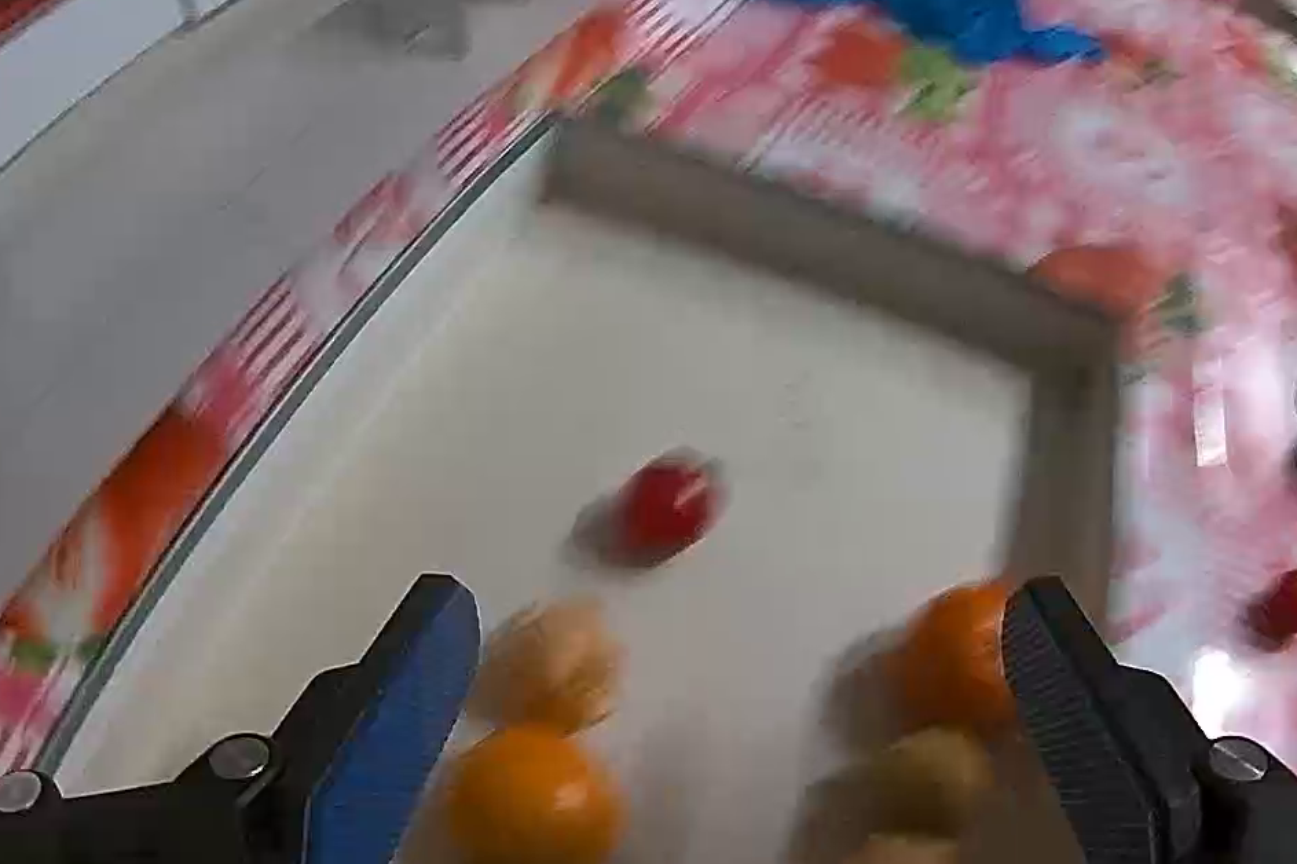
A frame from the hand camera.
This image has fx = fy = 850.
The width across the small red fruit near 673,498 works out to 29 mm.
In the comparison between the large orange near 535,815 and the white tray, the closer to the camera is the large orange.
